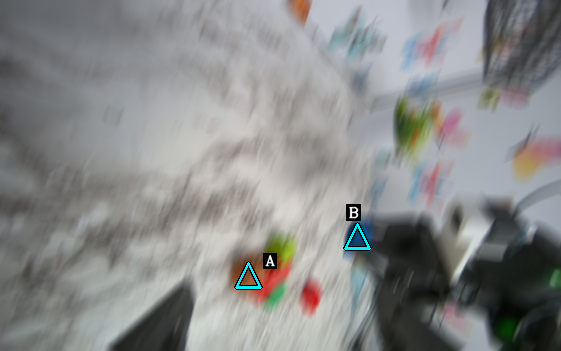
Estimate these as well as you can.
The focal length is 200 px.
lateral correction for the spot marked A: left
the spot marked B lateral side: right
